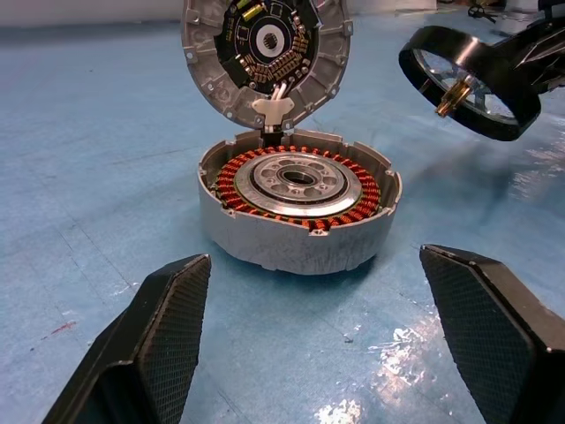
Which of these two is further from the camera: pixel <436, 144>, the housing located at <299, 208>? pixel <436, 144>
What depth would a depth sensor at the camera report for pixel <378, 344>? 12.5 centimetres
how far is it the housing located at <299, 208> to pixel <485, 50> 11.9 centimetres
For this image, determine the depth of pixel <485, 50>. 16.3 centimetres
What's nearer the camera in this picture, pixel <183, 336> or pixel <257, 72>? pixel <183, 336>
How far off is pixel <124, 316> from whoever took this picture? 7.1 centimetres
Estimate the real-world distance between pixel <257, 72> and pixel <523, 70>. 14.0 centimetres
